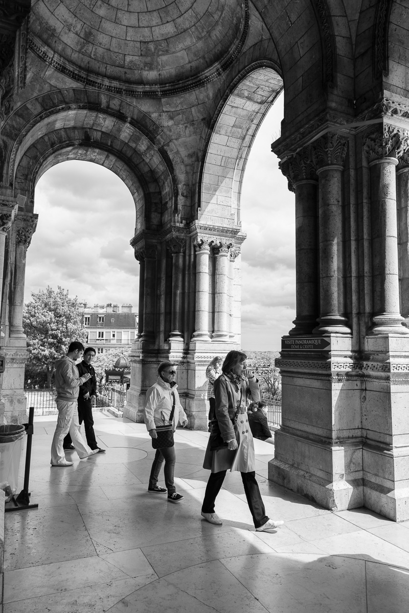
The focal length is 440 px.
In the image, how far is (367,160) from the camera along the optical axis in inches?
236

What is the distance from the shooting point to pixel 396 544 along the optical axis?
427 centimetres

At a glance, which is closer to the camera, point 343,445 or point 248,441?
point 248,441

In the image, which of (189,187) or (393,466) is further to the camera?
(189,187)

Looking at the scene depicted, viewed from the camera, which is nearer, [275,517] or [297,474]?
[275,517]

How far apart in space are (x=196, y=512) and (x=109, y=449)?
3.75 meters

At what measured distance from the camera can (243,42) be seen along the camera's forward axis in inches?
378

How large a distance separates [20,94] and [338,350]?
9.54m

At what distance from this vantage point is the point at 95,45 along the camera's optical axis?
10.7 metres

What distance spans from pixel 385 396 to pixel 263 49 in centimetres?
725

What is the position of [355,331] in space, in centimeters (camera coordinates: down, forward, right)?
(33, 584, 200)

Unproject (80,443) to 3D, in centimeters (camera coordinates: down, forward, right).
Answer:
(227, 732, -206)

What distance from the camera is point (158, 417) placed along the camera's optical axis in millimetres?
5438

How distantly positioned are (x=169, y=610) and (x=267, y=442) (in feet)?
21.4

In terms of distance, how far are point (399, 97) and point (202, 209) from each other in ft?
21.2

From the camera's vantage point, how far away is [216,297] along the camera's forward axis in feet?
38.4

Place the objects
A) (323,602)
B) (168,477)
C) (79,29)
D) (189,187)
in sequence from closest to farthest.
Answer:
(323,602)
(168,477)
(79,29)
(189,187)

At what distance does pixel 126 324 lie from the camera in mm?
76250

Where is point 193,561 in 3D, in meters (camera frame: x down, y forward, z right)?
(2.21, 3.83, -0.10)

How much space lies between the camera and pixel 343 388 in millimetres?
5605

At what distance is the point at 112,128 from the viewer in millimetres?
12156

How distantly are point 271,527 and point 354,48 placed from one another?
20.6 ft

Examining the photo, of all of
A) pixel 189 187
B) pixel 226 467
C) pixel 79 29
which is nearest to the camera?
pixel 226 467
